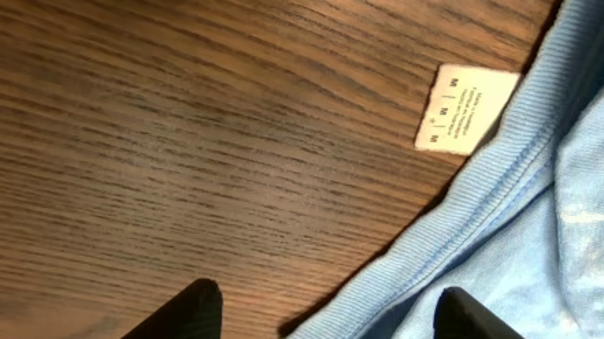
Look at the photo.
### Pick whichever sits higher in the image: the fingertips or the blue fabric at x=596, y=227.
The blue fabric at x=596, y=227 is higher in the image.

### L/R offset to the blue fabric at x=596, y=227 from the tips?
Just about 9.2 cm to the right.

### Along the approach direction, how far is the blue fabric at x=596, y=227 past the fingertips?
Looks like 5.4 cm.

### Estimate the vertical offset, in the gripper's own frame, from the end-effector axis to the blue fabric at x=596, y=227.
Shift 2.0 cm down.

